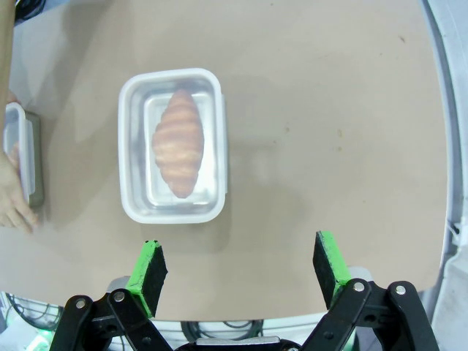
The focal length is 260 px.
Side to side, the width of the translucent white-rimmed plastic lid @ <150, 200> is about 0.151m.
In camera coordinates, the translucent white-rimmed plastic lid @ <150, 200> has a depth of 0.371m.
